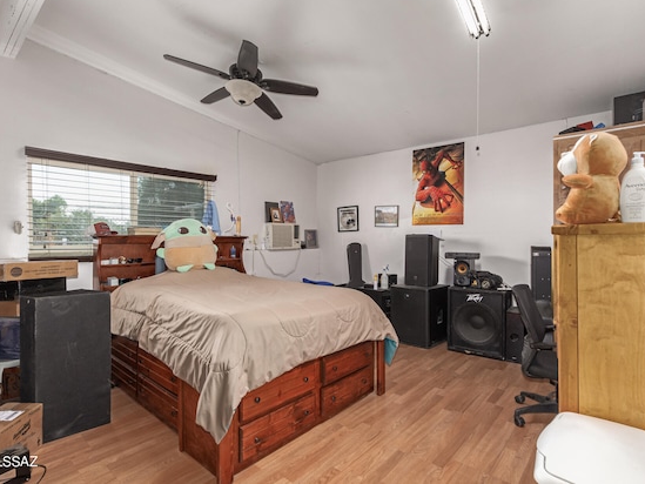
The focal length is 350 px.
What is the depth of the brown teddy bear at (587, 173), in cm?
103.8
